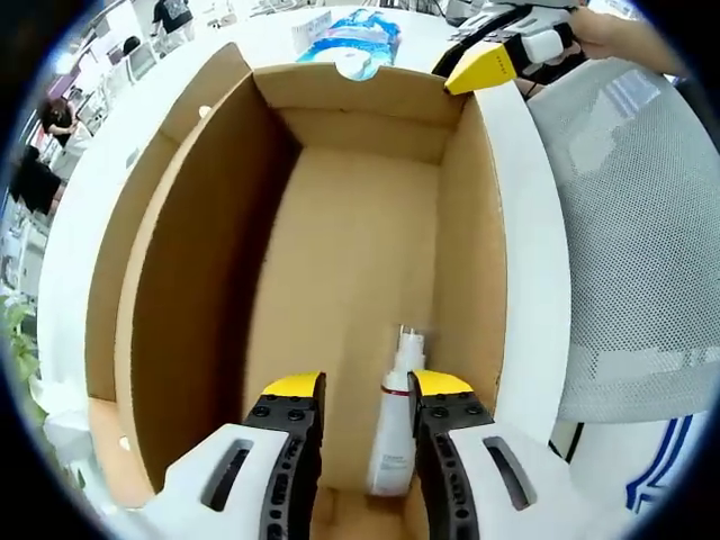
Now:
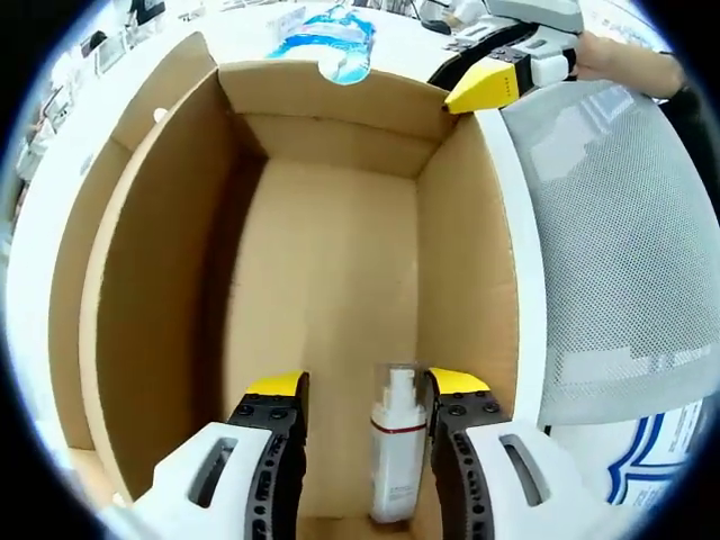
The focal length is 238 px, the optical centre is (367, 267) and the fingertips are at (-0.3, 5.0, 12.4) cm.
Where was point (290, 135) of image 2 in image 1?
[322, 126]
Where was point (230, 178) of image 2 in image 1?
[267, 166]
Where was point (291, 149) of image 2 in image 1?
[323, 138]
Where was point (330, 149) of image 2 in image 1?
[358, 137]
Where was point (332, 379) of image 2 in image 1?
[349, 363]
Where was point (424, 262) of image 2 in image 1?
[441, 242]
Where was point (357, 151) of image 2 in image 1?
[382, 139]
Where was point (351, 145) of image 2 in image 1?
[377, 134]
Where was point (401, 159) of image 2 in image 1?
[422, 145]
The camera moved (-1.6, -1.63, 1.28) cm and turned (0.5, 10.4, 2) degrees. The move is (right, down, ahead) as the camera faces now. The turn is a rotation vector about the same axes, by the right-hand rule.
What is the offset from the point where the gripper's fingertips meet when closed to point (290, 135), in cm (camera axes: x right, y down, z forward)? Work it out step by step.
Same point in image 1: (322, 126)
Lens distortion: too large to triangulate
Depth ≈ 14.0 cm
Right of the camera ≈ -5.3 cm
Down from the camera ≈ -9.1 cm
From the fingertips = (right, down, depth) - fingertips = (-5.3, -9.1, 14.0) - (-0.3, 5.0, 12.4) = (-5.0, -14.1, 1.6) cm
Between the fingers? no
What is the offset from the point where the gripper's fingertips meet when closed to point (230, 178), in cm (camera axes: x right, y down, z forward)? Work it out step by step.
Same point in image 1: (267, 166)
Lens distortion: too large to triangulate
Depth ≈ 14.3 cm
Right of the camera ≈ -10.0 cm
Down from the camera ≈ -6.5 cm
From the fingertips = (right, down, depth) - fingertips = (-10.0, -6.5, 14.3) - (-0.3, 5.0, 12.4) = (-9.7, -11.5, 1.9) cm
Between the fingers? no
